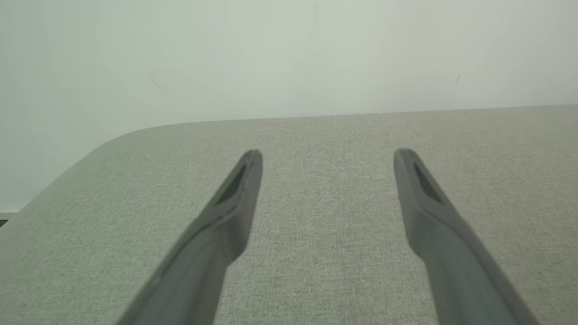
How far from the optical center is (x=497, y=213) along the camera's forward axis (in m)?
0.26

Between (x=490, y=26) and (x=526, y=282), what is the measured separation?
0.53 meters

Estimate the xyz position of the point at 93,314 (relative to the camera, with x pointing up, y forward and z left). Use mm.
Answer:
(-107, 243, 136)

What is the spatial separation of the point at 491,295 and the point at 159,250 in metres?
0.27

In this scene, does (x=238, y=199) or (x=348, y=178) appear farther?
(x=348, y=178)

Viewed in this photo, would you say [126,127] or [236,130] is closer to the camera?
[236,130]

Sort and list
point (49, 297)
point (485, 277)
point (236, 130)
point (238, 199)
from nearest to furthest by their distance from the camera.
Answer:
point (485, 277) < point (238, 199) < point (49, 297) < point (236, 130)

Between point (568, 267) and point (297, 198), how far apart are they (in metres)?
0.22

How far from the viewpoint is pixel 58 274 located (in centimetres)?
28.1

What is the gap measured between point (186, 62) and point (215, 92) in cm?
7.8

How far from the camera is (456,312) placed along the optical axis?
0.07 m

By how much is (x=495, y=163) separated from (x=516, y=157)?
0.03 meters

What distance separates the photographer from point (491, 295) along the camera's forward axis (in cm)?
6.0

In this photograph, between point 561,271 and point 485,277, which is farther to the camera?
point 561,271

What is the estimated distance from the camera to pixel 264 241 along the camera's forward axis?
0.892 ft

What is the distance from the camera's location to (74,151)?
0.76 m

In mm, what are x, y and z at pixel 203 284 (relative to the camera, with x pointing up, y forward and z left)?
(-26, 73, 18)

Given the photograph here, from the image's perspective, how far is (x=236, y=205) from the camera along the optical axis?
0.291ft

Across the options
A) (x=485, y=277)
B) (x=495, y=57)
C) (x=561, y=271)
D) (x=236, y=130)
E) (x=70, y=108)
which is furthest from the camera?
(x=70, y=108)

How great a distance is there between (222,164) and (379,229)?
20.1cm

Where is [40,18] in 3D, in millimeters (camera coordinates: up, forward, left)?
(266, 624, 456)

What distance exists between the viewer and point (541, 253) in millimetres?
224

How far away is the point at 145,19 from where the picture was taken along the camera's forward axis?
24.06 inches
